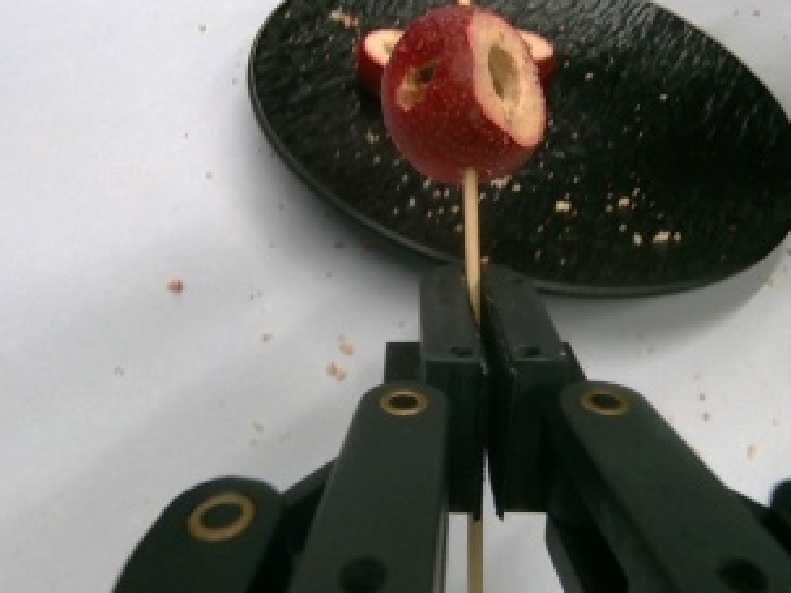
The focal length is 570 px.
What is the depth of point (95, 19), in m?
0.245
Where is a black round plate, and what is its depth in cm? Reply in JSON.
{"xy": [653, 199], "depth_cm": 19.8}
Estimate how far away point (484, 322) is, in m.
0.091
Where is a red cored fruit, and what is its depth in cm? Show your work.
Position in the image: (463, 108)
Edges: (463, 6), (463, 171)
Size in the image = 171 − 6 = 165 px
True size ≈ 2.4 cm
Depth = focal length × true size ÷ size in the image = 570 × 2.4 ÷ 165 = 8.3 cm
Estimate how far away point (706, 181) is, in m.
0.205
